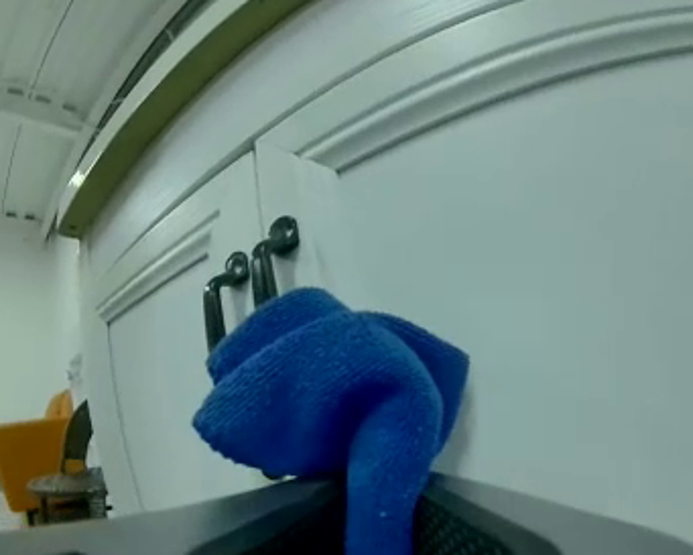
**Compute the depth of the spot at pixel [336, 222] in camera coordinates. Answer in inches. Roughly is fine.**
6 inches.

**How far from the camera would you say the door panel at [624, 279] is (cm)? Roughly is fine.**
8 centimetres.

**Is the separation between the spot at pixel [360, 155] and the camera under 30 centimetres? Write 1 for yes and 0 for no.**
1

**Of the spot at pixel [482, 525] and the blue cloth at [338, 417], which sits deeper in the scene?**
The blue cloth at [338, 417].

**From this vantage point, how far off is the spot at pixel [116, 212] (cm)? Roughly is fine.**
29 centimetres.

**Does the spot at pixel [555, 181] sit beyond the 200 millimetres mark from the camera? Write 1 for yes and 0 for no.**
0

